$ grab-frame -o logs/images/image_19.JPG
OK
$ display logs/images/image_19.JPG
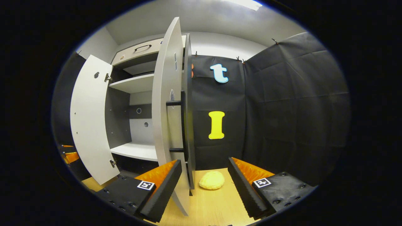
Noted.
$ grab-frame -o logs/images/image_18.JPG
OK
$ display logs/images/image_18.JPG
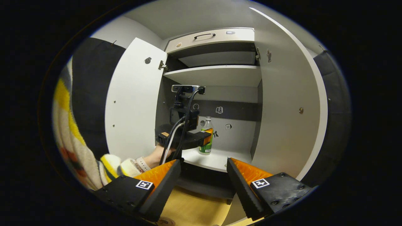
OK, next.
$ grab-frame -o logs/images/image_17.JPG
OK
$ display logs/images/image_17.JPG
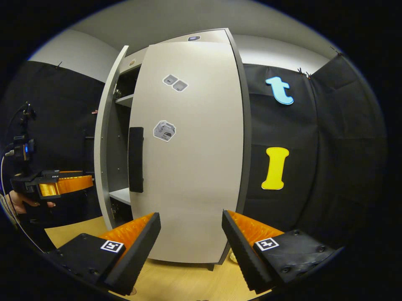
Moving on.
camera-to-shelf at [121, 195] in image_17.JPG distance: 444 millimetres
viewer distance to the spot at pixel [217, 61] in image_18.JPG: 567 millimetres
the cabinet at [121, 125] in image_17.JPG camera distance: 500 millimetres
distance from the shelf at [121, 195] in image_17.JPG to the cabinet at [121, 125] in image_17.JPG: 340 millimetres
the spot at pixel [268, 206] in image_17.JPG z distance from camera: 763 millimetres
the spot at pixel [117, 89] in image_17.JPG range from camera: 438 millimetres
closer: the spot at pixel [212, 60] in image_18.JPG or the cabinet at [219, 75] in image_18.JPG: the cabinet at [219, 75] in image_18.JPG
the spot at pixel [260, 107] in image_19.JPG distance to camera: 796 millimetres
